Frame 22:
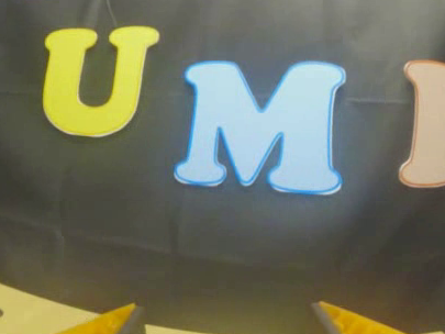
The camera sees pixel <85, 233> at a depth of 81 centimeters.
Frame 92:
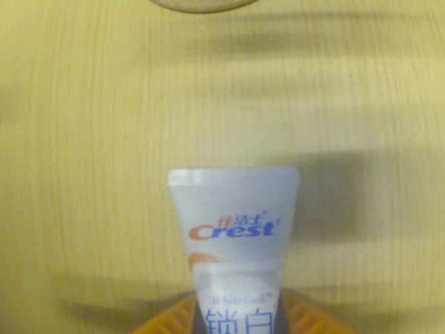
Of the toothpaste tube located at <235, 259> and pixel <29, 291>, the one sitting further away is pixel <29, 291>.
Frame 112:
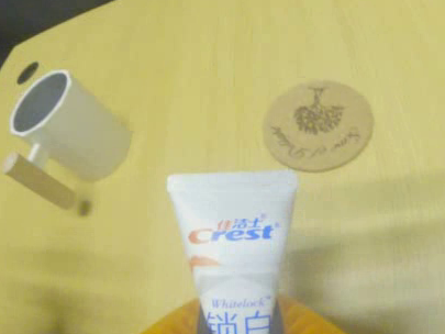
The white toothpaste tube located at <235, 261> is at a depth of 11 centimeters.
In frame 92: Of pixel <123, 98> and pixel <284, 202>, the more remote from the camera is pixel <123, 98>.
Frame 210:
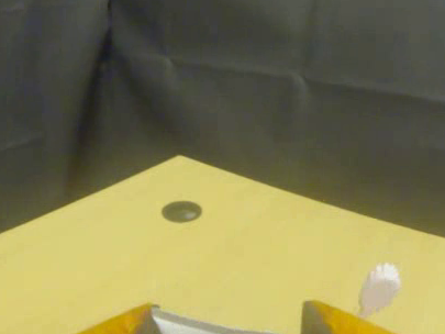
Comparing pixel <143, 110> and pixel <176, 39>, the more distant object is pixel <143, 110>.
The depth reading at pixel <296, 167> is 62 centimeters.
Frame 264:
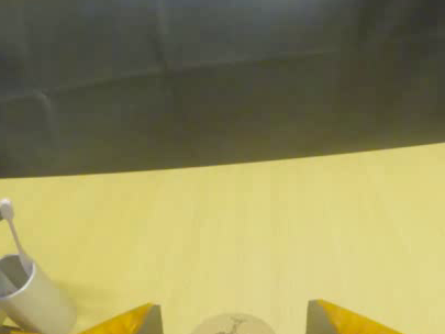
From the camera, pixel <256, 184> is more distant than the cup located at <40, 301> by 27 centimeters.
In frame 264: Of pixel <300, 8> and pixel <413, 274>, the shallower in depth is pixel <413, 274>.
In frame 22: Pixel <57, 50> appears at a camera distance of 85 centimeters.
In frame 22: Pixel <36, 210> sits 82 centimeters from the camera.
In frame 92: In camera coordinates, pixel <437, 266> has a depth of 14 centimeters.
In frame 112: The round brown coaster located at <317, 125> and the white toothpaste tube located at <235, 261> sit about 20 centimeters from each other.
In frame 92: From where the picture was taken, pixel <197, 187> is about 12 centimeters away.
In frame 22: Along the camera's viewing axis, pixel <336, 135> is 72 centimeters out.
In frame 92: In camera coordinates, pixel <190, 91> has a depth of 16 centimeters.
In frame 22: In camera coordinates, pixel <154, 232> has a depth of 79 centimeters.
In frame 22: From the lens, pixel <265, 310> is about 72 centimeters away.
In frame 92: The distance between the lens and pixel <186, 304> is 14 centimeters.
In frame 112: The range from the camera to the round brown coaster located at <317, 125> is 29 centimeters.
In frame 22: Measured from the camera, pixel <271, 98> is 75 centimeters away.
